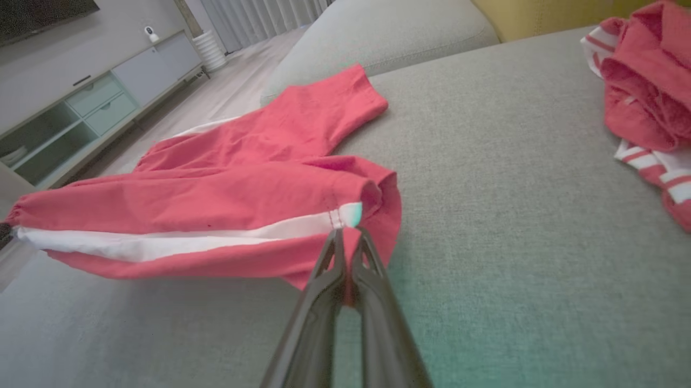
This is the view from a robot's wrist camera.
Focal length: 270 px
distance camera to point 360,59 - 56.3 cm
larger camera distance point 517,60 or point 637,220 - Point 517,60
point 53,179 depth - 161.8 cm
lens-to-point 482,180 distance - 18.2 cm
